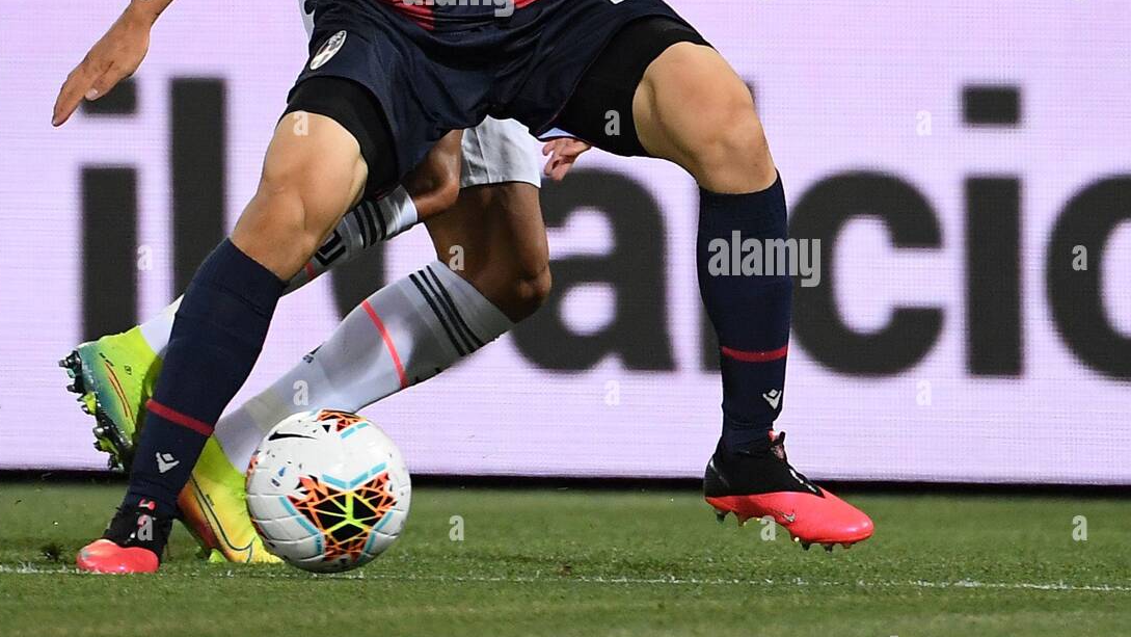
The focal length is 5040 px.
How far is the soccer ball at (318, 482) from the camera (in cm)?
740.6
